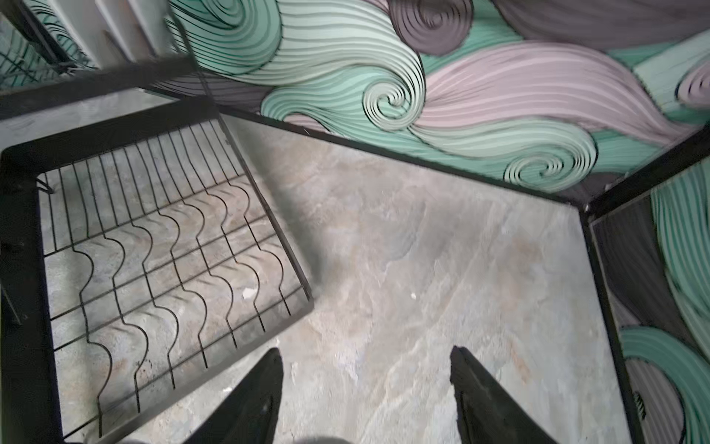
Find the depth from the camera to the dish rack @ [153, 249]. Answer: 15 inches
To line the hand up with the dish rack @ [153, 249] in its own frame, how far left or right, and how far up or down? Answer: 12 inches left, then 5 inches down
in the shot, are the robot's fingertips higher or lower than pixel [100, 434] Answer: higher
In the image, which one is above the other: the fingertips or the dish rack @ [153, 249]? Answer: the dish rack @ [153, 249]
